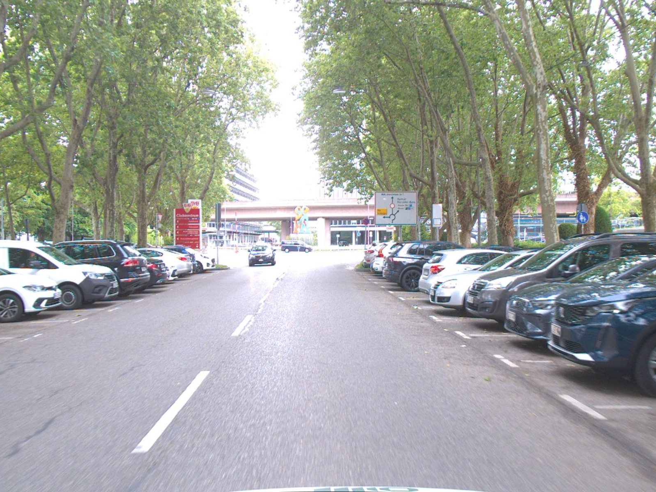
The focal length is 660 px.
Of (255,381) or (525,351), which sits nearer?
(255,381)

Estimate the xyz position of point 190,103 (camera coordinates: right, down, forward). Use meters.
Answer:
(-8.29, -8.17, 39.92)

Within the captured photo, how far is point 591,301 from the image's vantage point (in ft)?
24.0

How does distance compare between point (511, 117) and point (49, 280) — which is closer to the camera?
point (49, 280)

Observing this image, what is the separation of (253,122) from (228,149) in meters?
3.05

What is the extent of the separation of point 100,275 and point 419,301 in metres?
8.50

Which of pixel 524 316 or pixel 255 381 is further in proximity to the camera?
pixel 524 316

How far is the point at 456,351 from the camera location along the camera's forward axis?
31.9ft

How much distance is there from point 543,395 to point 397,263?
15.1m

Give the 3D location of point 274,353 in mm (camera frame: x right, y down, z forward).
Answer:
(-754, 1449, 9406)

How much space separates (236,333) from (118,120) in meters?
22.0

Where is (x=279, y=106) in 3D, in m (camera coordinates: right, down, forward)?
(-4.04, -10.98, 54.65)

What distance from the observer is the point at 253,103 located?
5376 cm

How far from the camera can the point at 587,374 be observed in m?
8.11

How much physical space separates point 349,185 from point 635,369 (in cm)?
4805

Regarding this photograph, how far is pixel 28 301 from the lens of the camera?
47.2ft

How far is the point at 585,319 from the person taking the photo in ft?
24.4

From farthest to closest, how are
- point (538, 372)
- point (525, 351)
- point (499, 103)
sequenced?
point (499, 103), point (525, 351), point (538, 372)

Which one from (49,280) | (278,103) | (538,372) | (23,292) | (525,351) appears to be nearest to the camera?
(538,372)

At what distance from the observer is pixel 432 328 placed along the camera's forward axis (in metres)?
12.2

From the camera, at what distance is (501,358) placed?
919cm

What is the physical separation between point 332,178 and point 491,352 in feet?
133

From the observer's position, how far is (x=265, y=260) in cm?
4595
